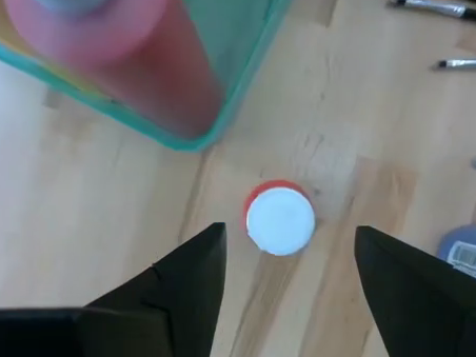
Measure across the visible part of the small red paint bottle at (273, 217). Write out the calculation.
Real size: about 2.8 cm
Edge pixels: (243, 217), (315, 217)
Apparent size = 315 - 243 = 72 px
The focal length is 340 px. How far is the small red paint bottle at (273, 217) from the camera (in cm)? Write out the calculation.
Depth = focal length * real size / apparent size = 340 * 2.8 / 72 = 13.2 cm
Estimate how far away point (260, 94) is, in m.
0.23
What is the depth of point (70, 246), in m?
0.23
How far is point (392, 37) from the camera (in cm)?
23.6
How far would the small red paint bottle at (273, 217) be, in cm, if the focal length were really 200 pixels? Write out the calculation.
Depth = focal length * real size / apparent size = 200 * 2.8 / 72 = 7.8 cm
